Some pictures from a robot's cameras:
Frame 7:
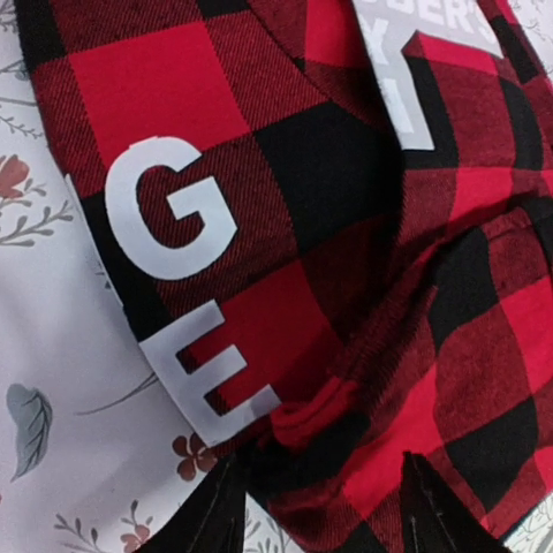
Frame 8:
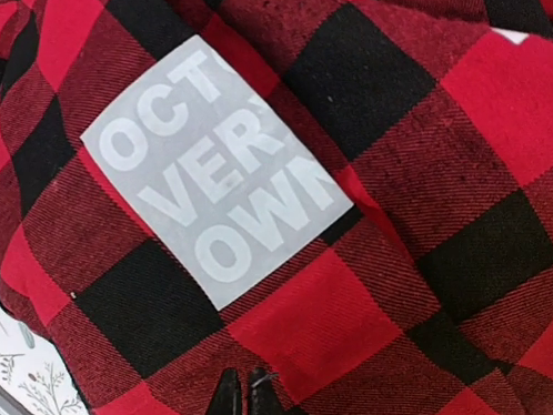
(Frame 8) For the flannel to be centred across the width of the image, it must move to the left.
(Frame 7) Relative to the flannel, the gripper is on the left.
